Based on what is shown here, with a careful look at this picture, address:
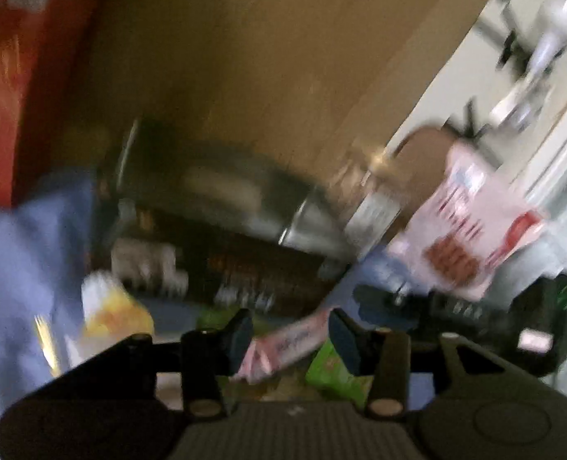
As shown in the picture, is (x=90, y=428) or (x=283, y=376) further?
(x=283, y=376)

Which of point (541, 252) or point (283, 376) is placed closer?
point (283, 376)

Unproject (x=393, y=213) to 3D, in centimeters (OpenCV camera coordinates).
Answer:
(13.7, -2.1, 36.4)

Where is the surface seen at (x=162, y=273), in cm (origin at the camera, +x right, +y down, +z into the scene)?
(-8.1, 2.8, 19.2)

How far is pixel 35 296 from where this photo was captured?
0.484ft

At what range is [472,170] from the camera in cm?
40.5

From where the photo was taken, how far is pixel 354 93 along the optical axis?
1.127 ft

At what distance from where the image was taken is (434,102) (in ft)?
1.25

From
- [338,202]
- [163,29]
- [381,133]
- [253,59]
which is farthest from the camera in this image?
[381,133]

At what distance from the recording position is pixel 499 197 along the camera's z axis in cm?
39.8

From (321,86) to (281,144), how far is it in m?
0.09

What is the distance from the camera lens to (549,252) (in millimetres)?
483

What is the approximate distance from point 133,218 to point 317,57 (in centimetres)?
26.1

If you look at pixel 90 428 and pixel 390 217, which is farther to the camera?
pixel 390 217

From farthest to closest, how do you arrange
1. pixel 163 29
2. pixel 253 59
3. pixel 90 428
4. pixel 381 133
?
pixel 381 133, pixel 253 59, pixel 163 29, pixel 90 428

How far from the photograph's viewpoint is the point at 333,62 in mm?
307

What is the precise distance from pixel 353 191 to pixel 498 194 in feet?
0.88

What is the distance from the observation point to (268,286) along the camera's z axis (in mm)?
225

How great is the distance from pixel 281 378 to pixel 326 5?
0.35 m

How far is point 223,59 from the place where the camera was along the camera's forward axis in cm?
28.0

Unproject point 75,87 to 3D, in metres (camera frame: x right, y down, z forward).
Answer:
(-0.218, -0.151, 0.239)

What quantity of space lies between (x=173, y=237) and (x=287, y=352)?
0.10 metres

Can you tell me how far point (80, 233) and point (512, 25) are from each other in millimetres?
624
